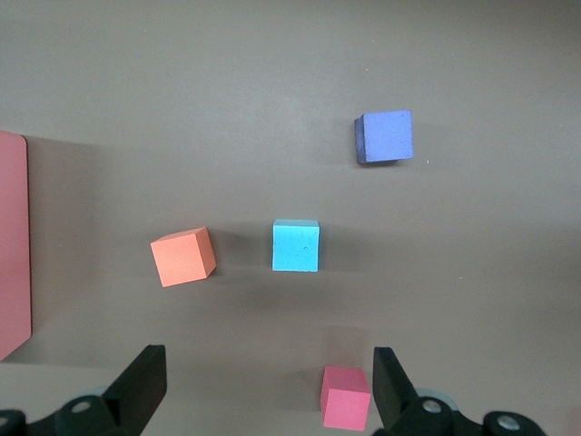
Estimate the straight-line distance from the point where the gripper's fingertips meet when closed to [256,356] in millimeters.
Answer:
400

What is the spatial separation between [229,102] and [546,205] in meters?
0.475

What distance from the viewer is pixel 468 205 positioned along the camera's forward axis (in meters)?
0.503

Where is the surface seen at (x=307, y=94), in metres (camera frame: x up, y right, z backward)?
(0.173, 0.019, -0.478)

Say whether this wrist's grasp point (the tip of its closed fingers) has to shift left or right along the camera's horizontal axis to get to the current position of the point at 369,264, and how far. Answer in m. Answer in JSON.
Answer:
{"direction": "right", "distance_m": 0.121}

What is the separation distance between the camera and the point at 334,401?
482mm

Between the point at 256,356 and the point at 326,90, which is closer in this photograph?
the point at 326,90

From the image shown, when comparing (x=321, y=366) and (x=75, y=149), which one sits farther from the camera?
(x=321, y=366)

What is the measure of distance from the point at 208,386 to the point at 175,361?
0.208 ft

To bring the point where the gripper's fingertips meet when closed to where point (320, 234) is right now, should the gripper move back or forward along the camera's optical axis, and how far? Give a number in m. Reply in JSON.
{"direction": "forward", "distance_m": 0.343}

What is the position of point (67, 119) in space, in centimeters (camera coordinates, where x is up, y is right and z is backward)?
(14.1, -31.1, -48.0)

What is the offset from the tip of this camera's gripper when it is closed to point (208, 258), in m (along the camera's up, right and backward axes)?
(0.013, -0.105, -0.314)

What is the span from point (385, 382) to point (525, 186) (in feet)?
1.596

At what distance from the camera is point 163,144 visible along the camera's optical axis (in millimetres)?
486

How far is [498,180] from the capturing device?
0.498m

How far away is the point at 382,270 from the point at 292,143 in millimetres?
225

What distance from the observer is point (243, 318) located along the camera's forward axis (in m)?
0.526

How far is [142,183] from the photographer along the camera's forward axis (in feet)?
1.620

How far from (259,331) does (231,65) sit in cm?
38.0

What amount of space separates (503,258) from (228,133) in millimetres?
438

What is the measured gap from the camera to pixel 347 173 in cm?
49.4

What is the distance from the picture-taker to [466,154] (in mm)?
492

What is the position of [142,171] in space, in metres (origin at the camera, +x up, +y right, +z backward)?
(0.071, -0.211, -0.491)

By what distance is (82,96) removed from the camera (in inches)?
18.72
